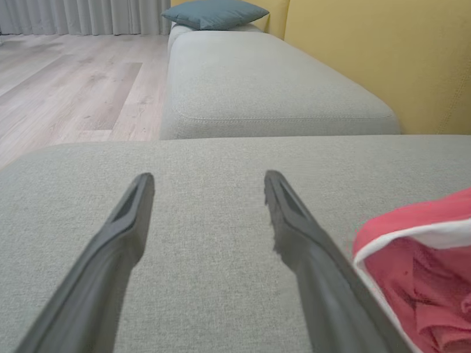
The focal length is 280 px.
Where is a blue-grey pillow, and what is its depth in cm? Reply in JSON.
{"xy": [213, 12], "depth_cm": 156.8}
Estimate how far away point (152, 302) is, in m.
0.21
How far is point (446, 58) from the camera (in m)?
0.58
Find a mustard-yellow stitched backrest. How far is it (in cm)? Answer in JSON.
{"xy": [417, 32], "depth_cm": 65.5}
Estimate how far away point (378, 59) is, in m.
0.79
